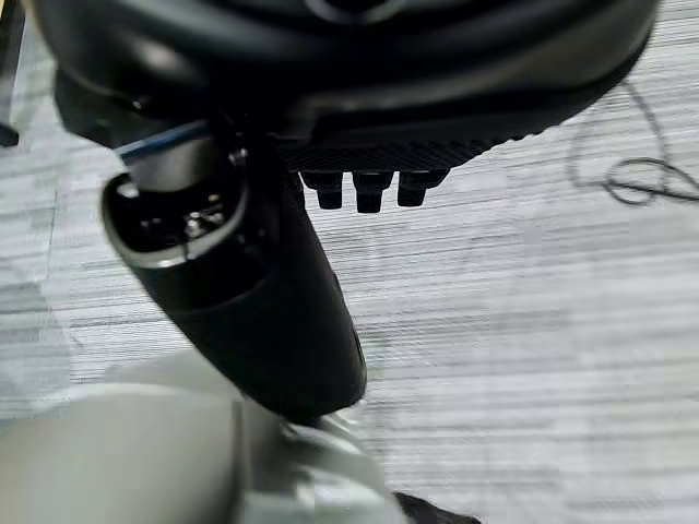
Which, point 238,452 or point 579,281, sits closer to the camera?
point 238,452

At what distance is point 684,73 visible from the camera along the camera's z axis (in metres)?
0.615

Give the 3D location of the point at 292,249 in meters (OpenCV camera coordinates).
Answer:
(-0.012, -0.005, 0.067)

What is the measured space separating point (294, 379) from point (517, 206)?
0.646 m

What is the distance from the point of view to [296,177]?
92mm

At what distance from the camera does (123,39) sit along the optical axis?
45 millimetres

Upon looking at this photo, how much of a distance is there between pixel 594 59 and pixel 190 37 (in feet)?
0.202

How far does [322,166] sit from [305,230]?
0.018 meters

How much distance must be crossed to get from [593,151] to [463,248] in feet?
0.997

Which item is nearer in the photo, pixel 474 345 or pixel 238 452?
pixel 238 452

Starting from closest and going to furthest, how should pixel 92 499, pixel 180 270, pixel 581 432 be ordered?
pixel 180 270
pixel 92 499
pixel 581 432

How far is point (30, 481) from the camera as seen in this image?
0.110 meters

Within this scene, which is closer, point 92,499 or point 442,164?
point 442,164

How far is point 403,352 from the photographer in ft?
1.993

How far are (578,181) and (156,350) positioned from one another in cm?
91.1

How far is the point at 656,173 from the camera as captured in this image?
58.6 centimetres

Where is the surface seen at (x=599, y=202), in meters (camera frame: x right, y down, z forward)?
(0.456, -0.127, 0.595)

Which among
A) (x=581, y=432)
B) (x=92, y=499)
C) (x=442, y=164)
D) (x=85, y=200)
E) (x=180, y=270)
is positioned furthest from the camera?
(x=85, y=200)

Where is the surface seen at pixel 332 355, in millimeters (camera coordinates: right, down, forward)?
(-4, 23, 92)

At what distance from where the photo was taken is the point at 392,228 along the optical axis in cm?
65.8

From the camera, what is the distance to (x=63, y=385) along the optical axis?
72.4cm

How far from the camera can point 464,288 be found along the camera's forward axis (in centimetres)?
60.8
